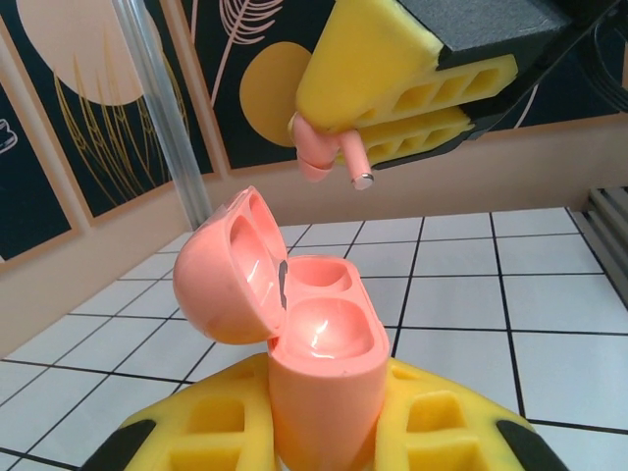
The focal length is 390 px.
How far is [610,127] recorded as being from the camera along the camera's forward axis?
556 millimetres

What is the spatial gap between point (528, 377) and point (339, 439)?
0.300 m

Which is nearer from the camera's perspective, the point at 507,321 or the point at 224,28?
the point at 507,321

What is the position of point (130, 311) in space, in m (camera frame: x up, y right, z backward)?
(-0.105, -0.258, -0.547)

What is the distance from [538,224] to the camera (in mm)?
528

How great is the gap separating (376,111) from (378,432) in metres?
0.080

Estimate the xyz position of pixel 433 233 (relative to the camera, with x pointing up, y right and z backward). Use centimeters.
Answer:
(0.7, 18.0, -57.6)

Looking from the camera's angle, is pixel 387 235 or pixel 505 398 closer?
pixel 505 398

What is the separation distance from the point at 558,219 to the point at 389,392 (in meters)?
0.566

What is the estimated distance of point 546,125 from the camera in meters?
0.583

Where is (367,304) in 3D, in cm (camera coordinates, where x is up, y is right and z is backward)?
(-1.4, 1.2, -8.1)

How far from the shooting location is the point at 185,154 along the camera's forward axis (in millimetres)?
805

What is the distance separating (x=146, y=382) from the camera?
397 mm

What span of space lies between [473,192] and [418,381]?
644 millimetres

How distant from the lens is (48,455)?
0.332m

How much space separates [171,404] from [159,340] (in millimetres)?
434

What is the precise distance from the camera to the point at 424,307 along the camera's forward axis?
41.3 centimetres

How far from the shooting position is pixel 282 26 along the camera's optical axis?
0.653m

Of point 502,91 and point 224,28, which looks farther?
point 224,28

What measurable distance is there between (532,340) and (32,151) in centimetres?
66.9

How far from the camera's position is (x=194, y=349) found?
0.432m

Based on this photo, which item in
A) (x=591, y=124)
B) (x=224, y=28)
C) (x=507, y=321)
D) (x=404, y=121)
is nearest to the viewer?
(x=404, y=121)

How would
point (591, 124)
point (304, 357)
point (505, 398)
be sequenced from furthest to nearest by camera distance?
1. point (591, 124)
2. point (505, 398)
3. point (304, 357)
